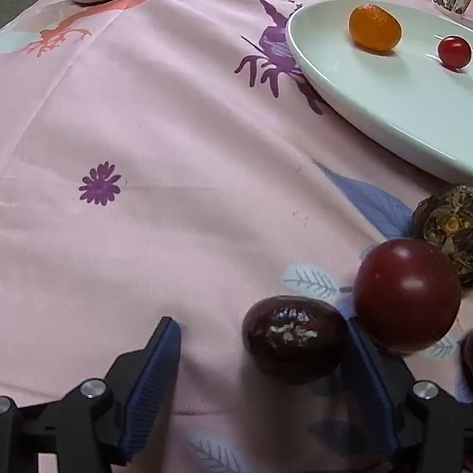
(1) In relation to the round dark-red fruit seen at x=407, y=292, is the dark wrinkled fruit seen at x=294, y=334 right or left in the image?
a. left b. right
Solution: a
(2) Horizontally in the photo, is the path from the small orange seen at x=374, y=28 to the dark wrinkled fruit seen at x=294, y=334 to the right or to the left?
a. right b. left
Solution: b
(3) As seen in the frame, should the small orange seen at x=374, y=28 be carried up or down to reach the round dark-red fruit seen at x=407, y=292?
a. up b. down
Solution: b
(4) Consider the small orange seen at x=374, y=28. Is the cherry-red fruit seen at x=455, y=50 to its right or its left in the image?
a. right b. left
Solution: a
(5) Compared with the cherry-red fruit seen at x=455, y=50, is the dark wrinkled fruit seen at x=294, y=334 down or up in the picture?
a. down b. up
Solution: a
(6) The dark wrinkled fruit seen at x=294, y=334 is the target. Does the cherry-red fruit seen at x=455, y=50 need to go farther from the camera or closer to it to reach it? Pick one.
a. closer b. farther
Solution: a
